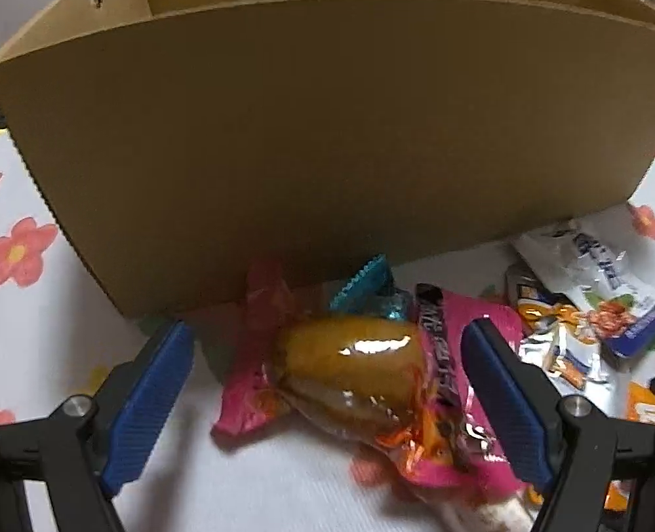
Query: Estimate how far from the lens the spot at pixel (600, 285) is. Tell me briefly.
Result: The spot at pixel (600, 285) sits 15.1 cm from the camera.
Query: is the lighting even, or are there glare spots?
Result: some glare on shiny wrappers
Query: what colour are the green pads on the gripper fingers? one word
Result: Blue
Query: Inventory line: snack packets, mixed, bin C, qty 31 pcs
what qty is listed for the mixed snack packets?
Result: The listed quantity is 31 pcs.
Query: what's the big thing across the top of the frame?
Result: brown cardboard box
